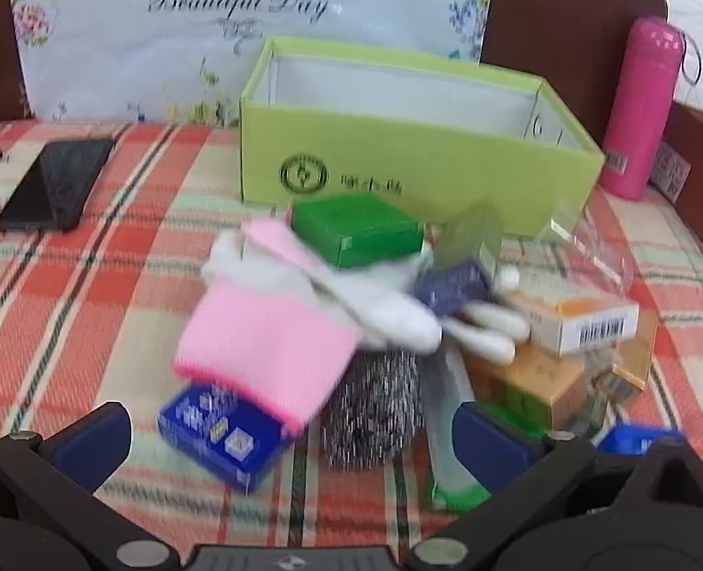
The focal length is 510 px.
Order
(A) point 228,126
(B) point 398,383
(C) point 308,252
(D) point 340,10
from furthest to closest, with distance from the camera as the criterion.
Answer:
(A) point 228,126 → (D) point 340,10 → (C) point 308,252 → (B) point 398,383

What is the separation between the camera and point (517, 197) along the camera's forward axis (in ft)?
1.230

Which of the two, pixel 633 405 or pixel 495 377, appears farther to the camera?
pixel 633 405

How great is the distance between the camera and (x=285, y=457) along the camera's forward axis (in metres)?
0.240

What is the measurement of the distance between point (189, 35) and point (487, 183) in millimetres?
316

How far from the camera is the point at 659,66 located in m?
0.405

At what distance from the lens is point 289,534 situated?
8.27 inches

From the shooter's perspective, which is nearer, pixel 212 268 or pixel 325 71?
pixel 212 268

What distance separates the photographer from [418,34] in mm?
444

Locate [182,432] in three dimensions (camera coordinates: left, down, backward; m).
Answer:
(0.077, 0.069, -0.219)

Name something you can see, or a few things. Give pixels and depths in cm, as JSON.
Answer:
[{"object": "light green open box", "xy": [407, 136], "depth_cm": 34.1}, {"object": "steel scourer", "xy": [370, 412], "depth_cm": 23.4}]

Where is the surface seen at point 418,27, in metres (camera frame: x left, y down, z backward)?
(-0.070, -0.247, -0.439)

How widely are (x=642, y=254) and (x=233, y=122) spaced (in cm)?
43.0

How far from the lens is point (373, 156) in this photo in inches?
13.91

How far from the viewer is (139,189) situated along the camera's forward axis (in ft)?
1.257

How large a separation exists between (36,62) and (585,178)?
54.4cm

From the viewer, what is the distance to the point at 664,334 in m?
0.356

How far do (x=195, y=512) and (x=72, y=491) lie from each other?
0.160 meters
